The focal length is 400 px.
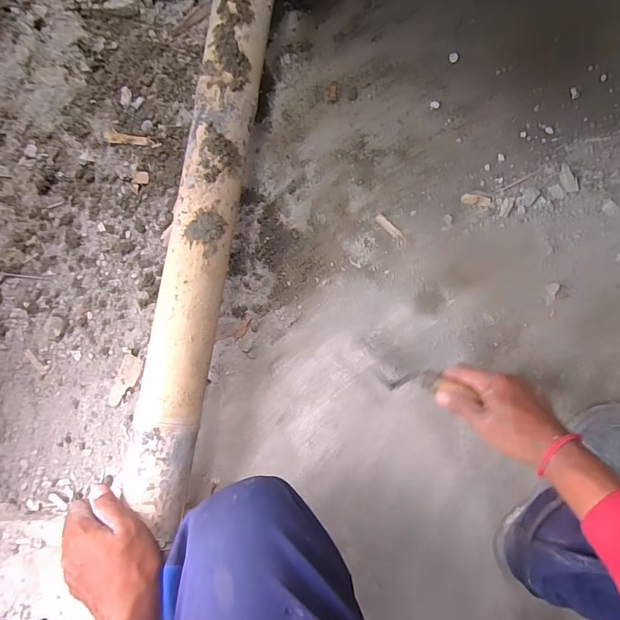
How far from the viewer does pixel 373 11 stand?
59.3 centimetres

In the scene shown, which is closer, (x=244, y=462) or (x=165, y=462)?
(x=165, y=462)

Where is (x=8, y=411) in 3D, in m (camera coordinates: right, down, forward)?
(-0.415, 0.139, 0.552)

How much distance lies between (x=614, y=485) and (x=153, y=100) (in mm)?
700

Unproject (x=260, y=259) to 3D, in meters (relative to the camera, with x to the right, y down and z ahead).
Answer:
(-0.070, -0.072, 0.575)

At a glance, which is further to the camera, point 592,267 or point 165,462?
point 592,267

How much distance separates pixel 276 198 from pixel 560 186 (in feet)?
1.357

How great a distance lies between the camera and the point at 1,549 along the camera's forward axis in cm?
50.9

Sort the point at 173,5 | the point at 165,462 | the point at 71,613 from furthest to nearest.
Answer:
the point at 173,5
the point at 71,613
the point at 165,462

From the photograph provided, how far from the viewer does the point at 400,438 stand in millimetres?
569

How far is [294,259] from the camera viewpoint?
57.2cm

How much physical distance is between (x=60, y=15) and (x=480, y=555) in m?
0.941

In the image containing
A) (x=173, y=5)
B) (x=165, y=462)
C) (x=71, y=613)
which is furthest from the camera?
(x=173, y=5)

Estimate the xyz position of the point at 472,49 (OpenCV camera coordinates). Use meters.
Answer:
(0.240, -0.385, 0.593)

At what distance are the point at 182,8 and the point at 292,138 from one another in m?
0.240

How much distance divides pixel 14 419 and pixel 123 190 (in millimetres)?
350

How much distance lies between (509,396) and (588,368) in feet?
0.826

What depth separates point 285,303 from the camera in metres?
0.570

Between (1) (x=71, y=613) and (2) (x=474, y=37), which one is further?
(2) (x=474, y=37)

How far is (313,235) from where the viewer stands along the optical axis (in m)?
0.578

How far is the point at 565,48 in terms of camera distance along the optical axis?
1.961 ft

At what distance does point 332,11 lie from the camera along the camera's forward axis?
594mm

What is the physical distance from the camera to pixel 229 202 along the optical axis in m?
0.470
